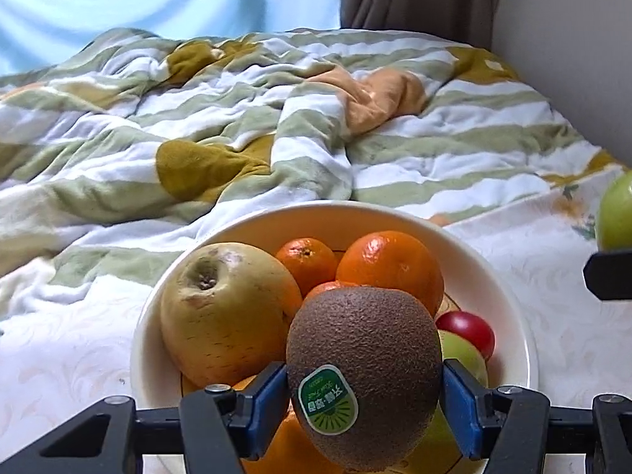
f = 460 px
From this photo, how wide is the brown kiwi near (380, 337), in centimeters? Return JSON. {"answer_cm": 4}
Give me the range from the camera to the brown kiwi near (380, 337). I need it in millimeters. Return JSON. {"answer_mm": 127}
